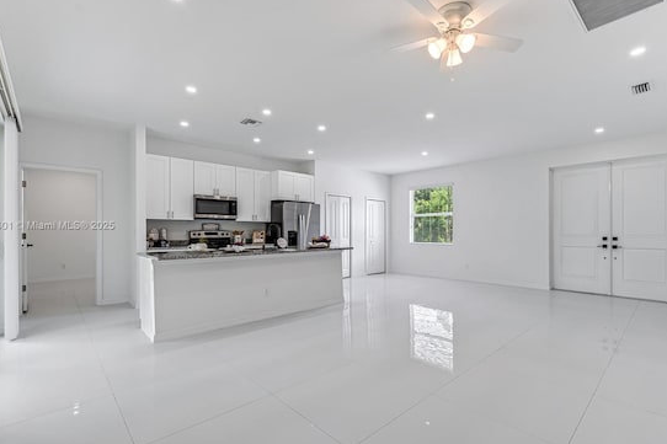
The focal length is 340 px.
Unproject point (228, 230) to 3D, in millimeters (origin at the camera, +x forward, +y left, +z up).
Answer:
(6868, 2066, -178)

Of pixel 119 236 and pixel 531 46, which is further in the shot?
pixel 119 236

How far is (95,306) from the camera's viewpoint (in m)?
5.38

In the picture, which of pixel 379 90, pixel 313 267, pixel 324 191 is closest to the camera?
pixel 379 90

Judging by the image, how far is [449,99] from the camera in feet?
13.3

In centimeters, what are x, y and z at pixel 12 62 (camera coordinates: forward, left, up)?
(339, 301, 150)

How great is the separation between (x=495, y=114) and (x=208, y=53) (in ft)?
11.9

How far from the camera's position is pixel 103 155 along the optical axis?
5.60m

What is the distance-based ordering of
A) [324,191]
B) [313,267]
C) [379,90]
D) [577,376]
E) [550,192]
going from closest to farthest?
[577,376]
[379,90]
[313,267]
[550,192]
[324,191]

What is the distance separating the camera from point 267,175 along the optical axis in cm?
714

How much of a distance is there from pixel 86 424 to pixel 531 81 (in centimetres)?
471

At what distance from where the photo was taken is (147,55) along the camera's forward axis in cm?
321

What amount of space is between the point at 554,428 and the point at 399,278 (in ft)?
20.1

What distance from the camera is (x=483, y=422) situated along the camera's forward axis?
79.2 inches

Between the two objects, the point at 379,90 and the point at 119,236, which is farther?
the point at 119,236

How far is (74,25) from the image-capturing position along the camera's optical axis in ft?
9.08

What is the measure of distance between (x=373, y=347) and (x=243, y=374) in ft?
4.13

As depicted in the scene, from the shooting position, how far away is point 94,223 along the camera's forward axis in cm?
555

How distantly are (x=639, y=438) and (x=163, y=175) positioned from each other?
6.36m

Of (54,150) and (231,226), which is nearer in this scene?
(54,150)

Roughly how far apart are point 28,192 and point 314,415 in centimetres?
885

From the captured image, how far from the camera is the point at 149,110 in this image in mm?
4652

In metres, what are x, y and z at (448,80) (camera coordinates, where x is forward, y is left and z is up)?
(3.55, -1.22, 1.49)
